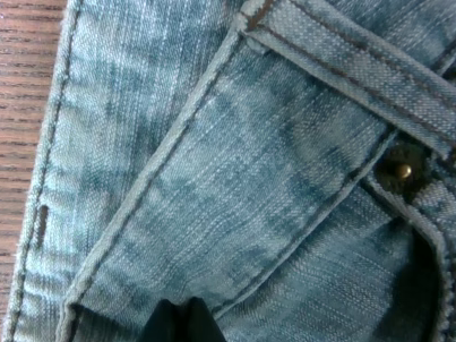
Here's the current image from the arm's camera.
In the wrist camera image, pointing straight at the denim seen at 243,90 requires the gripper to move up.
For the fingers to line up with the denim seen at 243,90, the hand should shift 13 mm to the right.
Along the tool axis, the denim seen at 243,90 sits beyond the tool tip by 5 mm.
